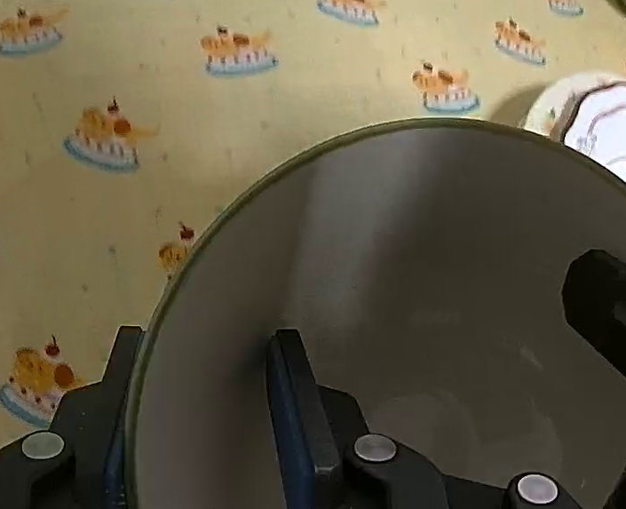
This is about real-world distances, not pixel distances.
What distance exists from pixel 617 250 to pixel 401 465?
0.246 feet

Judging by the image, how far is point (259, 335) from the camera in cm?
11.4

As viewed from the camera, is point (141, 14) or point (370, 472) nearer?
point (370, 472)

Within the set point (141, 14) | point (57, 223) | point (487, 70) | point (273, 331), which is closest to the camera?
point (273, 331)

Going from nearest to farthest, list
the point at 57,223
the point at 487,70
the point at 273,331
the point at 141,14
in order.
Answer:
1. the point at 273,331
2. the point at 57,223
3. the point at 141,14
4. the point at 487,70

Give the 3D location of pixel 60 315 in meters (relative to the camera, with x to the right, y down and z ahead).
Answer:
(-0.101, 0.027, 0.204)

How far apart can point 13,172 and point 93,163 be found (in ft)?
0.126

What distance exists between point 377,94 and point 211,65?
8.8 centimetres

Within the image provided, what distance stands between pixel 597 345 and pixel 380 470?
6.8cm

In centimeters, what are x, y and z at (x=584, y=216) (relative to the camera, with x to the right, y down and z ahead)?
(6.4, -0.7, 11.7)

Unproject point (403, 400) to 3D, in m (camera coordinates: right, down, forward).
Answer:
(0.025, 0.040, 0.144)

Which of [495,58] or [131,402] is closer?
[131,402]

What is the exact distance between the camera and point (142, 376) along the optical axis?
0.086 m

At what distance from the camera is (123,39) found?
25.7cm

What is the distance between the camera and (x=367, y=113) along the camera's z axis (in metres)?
0.271

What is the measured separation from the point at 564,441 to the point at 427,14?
266 millimetres

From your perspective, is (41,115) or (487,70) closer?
(41,115)

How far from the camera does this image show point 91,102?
0.241m

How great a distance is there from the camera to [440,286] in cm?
13.4

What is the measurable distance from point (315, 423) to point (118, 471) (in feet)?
0.109

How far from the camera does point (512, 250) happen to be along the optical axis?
127 mm

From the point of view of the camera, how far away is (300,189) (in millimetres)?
108

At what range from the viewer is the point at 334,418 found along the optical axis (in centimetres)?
9.3
